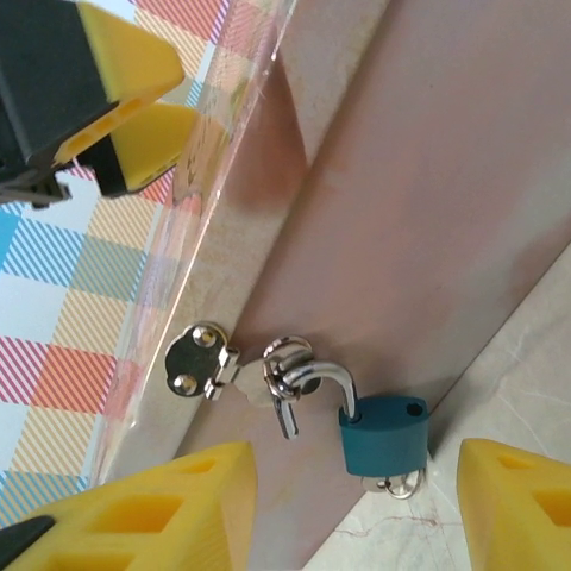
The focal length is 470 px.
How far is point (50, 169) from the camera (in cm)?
18.2
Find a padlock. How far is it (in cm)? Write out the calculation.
Position in the image: (386, 443)
Edge pixels: (342, 437), (427, 437)
Size in the image = 427 - 342 = 85 px
Physical size ≈ 2.4 cm
Distance from the camera = focal length × physical size / size in the image = 470 × 2.4 / 85 = 13.3 cm
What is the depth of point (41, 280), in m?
0.688
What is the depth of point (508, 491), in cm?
6.8
